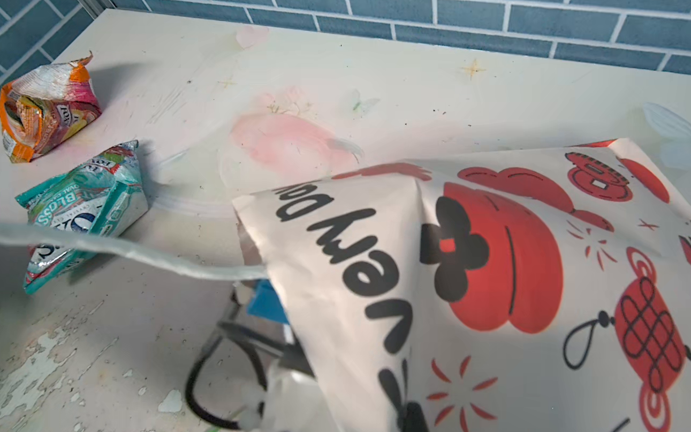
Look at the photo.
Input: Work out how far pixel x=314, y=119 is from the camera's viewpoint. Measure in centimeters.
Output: 44.7 cm
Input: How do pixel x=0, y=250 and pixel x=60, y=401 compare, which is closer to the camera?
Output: pixel x=60, y=401
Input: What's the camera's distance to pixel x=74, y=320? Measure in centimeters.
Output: 39.2 cm
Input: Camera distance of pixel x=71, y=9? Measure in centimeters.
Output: 69.0 cm
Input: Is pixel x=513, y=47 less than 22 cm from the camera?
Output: no
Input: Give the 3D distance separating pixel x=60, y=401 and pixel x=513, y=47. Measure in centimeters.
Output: 58.8 cm
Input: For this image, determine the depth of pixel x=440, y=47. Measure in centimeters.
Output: 45.2 cm
